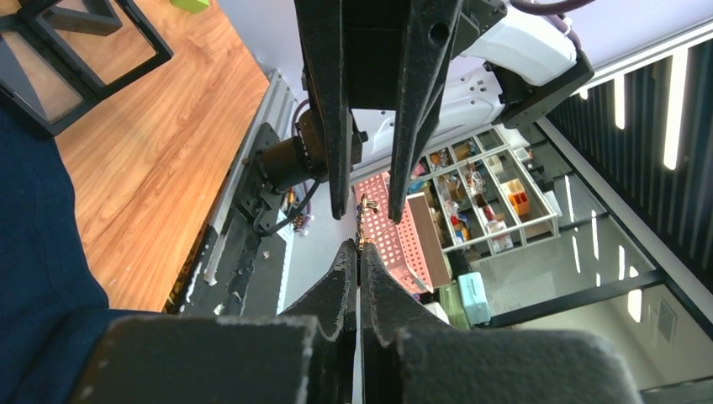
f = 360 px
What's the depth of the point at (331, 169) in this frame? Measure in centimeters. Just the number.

16.1

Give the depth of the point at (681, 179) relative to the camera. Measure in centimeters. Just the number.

317.2

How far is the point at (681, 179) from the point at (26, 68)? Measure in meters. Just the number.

4.223

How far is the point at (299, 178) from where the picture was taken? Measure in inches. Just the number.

19.4

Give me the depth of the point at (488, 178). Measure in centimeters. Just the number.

497.9

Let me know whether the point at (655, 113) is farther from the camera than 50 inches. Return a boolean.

True

